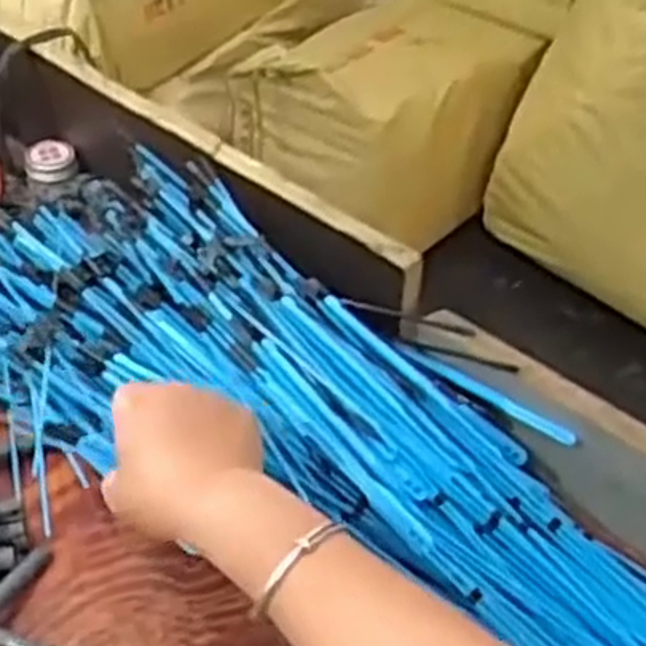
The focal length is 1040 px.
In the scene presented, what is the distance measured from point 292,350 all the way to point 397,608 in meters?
0.222

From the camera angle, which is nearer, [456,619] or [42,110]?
[456,619]

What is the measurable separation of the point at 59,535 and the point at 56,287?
0.508 ft

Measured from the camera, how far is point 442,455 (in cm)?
59.6

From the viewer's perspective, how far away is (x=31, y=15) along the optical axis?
170.6 centimetres

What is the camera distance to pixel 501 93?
5.839ft

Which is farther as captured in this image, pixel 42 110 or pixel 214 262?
pixel 42 110

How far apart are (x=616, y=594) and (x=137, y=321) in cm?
32.7

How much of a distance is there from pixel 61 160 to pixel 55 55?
0.083 metres

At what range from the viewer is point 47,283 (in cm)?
67.1

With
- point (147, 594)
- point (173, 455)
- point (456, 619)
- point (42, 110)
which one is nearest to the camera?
point (456, 619)

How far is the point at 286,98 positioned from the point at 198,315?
1.103 m

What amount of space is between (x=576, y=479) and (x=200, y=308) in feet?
0.836

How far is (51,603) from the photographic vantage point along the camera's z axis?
57.7 centimetres

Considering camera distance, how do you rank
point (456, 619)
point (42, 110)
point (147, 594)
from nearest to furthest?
1. point (456, 619)
2. point (147, 594)
3. point (42, 110)

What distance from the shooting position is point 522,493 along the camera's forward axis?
60.3cm

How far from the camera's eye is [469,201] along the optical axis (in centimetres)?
188.3

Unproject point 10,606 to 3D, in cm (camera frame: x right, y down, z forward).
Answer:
(-17.7, 16.1, 57.4)

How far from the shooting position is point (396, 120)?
5.520ft

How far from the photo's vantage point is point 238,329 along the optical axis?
0.625m

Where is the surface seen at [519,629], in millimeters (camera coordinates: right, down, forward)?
(106, 166, 551)

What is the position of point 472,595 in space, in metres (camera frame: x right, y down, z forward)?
(0.080, 0.146, 0.545)
